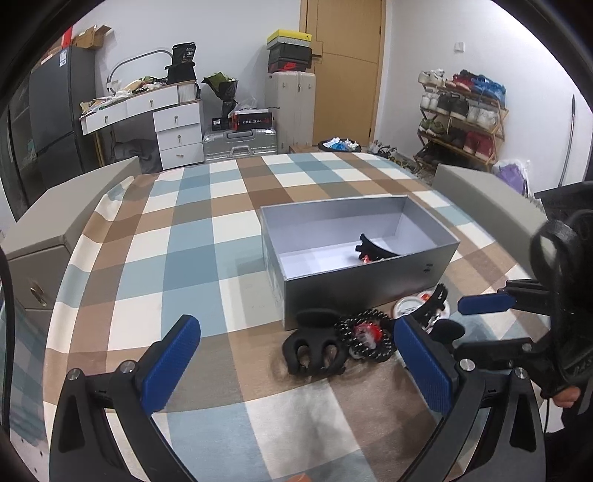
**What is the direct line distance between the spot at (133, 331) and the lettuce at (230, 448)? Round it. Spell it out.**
not in frame

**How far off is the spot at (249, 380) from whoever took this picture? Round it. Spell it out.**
fifteen centimetres

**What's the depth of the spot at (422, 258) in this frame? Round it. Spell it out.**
eighteen centimetres

